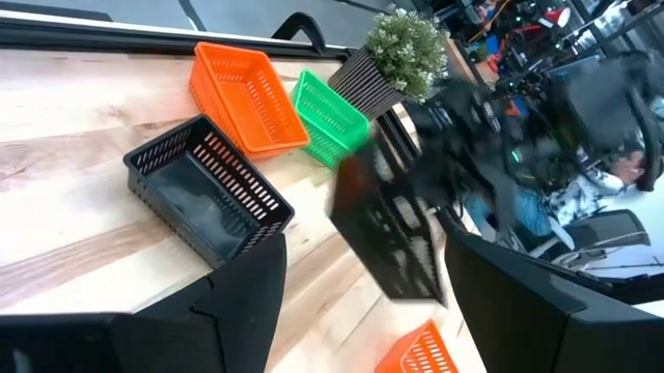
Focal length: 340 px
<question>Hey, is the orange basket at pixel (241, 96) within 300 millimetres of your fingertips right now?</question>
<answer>no</answer>
